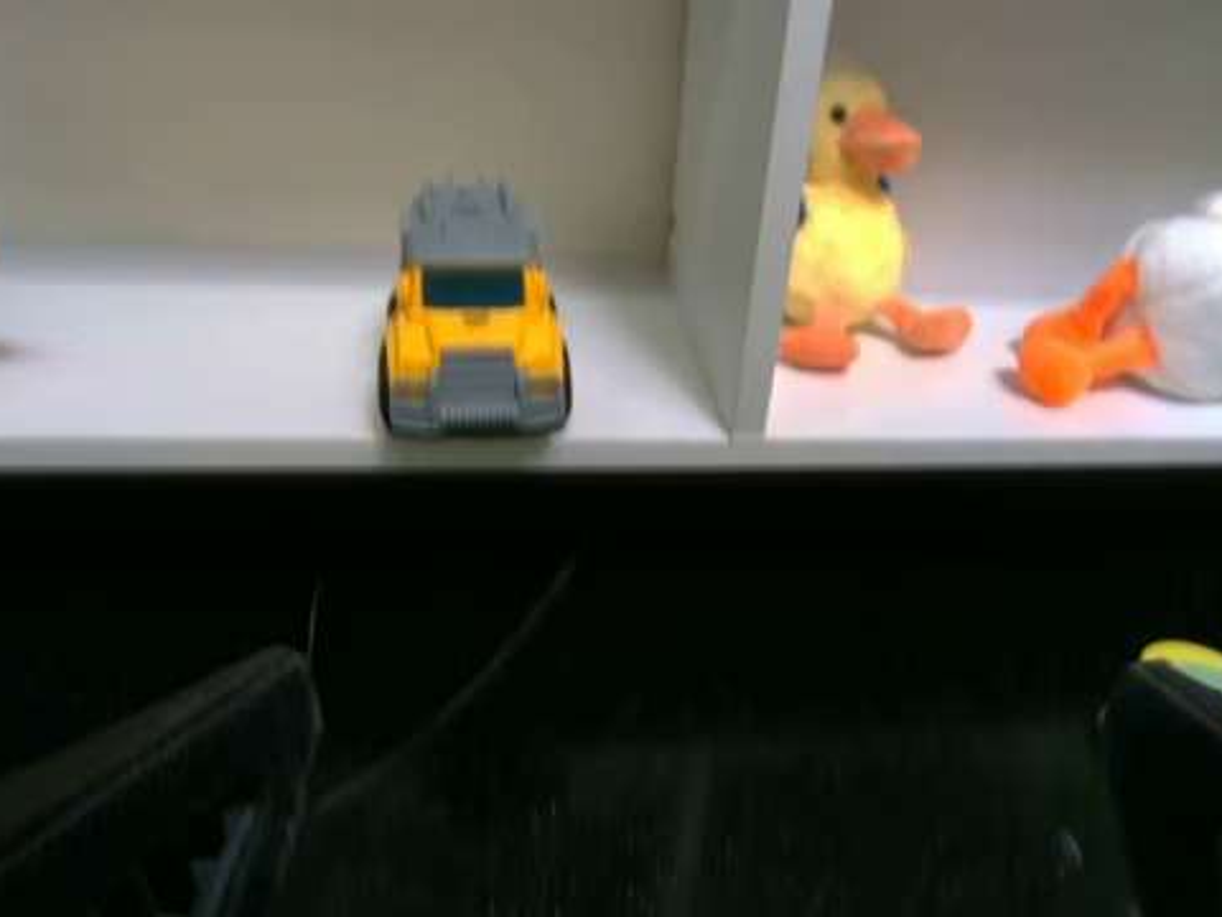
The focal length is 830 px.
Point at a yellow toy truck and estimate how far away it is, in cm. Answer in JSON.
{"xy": [474, 340], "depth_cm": 26.1}
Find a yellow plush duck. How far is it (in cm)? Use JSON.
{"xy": [856, 227], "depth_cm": 35.3}
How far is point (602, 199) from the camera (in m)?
0.432
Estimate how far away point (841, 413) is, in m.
0.318
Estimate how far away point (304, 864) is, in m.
0.248
